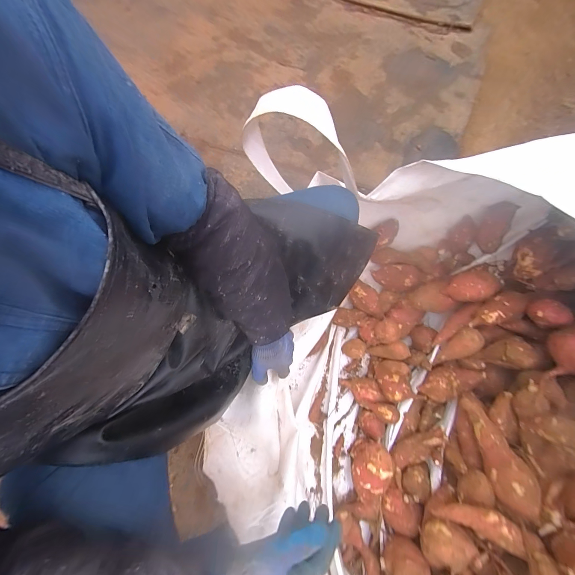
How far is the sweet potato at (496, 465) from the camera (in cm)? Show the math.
Endpoints: (459, 399), (539, 520)
Physical size ≈ 29.3 cm
Size in pixels = √((539 - 459)² + (520 - 399)²) = 145 px
Focal length ≈ 290 px
Distance = focal length × physical size / size in pixels = 290 × 29.3 / 145 = 58.6 cm
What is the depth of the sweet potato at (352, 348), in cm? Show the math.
Endpoints: (341, 348), (366, 348)
Physical size ≈ 7.4 cm
Size in pixels = 366 - 341 = 25 px
Distance = focal length × physical size / size in pixels = 290 × 7.4 / 25 = 85.8 cm
